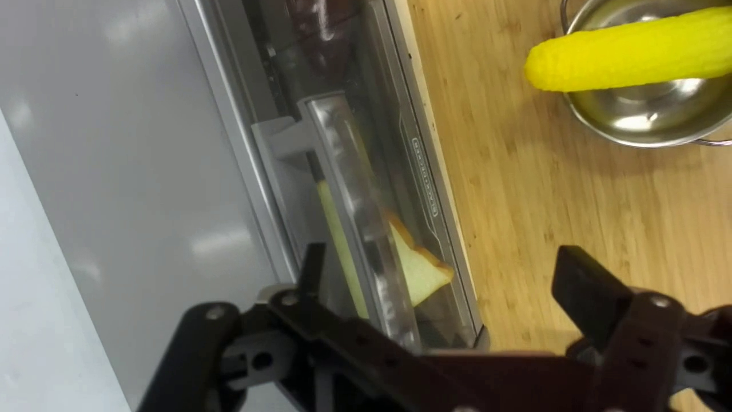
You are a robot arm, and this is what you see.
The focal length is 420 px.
Prompt: I need to know which is nearer the camera, the spot at (209, 90) or the spot at (35, 248).
1) the spot at (35, 248)
2) the spot at (209, 90)
Response: 2) the spot at (209, 90)

Prompt: What's the range from the camera to the spot at (123, 326)?
1) 17 in
2) 11 in
Response: 2) 11 in

Prompt: If I'm looking through this camera, how far away is the spot at (631, 187)?
1) 24 in
2) 14 in
Response: 2) 14 in

